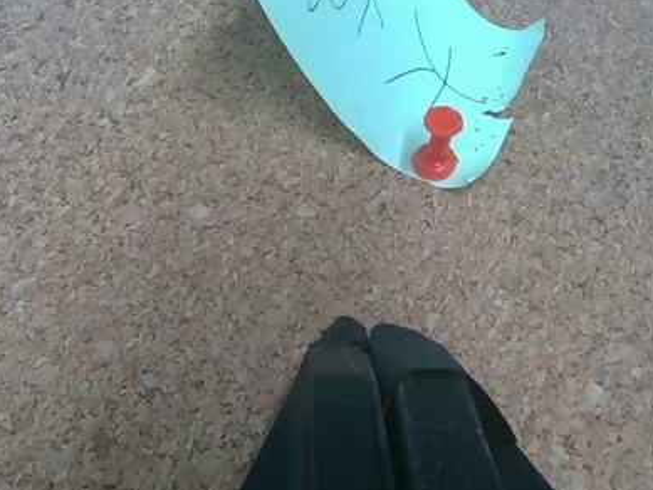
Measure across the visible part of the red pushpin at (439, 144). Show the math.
Real size: about 1.4 cm
Edges: (428, 180), (451, 108)
Apparent size = sqrt((451 - 428)^2 + (180 - 108)^2) = 76 px
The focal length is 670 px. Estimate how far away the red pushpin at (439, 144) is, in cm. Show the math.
Depth = focal length * real size / apparent size = 670 * 1.4 / 76 = 12.3 cm
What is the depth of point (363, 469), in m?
0.064
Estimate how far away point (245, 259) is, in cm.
11.4
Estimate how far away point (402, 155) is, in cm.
12.7
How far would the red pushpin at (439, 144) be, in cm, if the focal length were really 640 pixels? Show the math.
Depth = focal length * real size / apparent size = 640 * 1.4 / 76 = 11.8 cm
